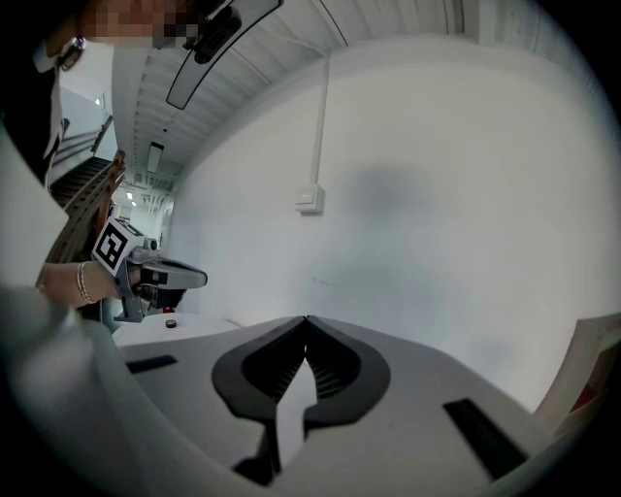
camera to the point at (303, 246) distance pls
50.3 cm

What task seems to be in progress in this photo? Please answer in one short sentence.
A thin white item appears to be held between the jaws of the gripper in the foreground.

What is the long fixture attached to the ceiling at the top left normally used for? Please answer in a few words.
Lighting the room.

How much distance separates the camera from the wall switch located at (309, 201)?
45.7 cm

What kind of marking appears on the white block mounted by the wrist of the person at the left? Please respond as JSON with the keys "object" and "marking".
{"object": "white block by the wrist", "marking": "black and white square fiducial pattern"}

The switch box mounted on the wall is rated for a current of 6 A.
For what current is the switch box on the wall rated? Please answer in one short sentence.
The switch box on the wall is rated for 6 A.

